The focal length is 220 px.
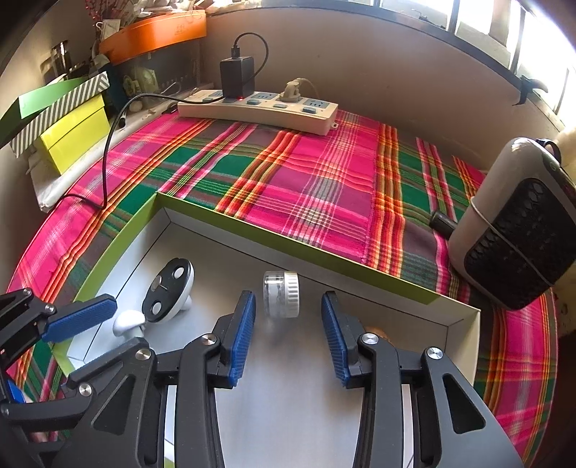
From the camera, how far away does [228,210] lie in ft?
0.58

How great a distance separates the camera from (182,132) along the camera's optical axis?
0.27m

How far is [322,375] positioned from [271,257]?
0.08 m

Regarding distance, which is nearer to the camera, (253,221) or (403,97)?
(253,221)

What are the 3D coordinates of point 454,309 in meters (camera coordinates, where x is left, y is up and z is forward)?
(-0.104, -0.042, 0.103)

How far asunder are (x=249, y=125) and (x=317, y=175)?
0.442 feet

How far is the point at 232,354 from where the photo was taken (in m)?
0.07

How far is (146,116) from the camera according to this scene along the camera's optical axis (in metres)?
0.33

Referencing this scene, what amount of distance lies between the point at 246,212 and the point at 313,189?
6.5 cm

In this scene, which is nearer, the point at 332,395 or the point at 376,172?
the point at 332,395

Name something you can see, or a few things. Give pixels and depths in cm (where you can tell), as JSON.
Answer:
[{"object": "white lid", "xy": [291, 294], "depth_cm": 11.0}, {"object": "white-and-black heater", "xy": [518, 230]}, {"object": "white power strip", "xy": [259, 110], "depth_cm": 25.7}]

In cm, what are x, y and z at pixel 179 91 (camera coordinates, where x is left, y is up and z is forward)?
(24.7, 34.7, 38.4)

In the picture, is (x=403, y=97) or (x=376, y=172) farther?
(x=403, y=97)

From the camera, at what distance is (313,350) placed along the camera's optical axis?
4.63 inches

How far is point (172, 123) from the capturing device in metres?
0.29

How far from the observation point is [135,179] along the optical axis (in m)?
0.20

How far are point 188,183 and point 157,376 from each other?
0.590 ft

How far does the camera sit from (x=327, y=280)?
0.442 ft
